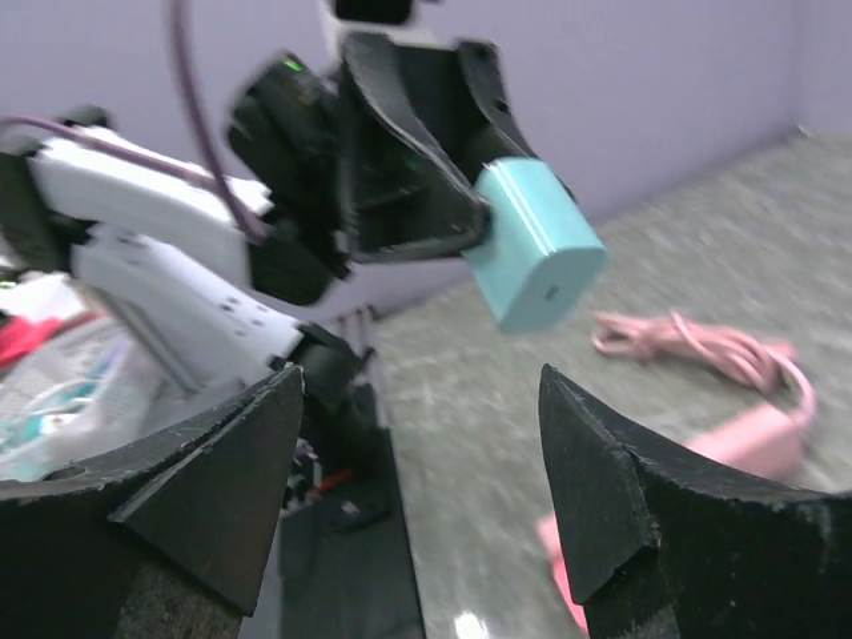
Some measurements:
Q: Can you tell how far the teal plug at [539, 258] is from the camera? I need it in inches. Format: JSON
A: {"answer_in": 6.0}
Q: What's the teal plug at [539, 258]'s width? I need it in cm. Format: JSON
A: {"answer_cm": 4.0}
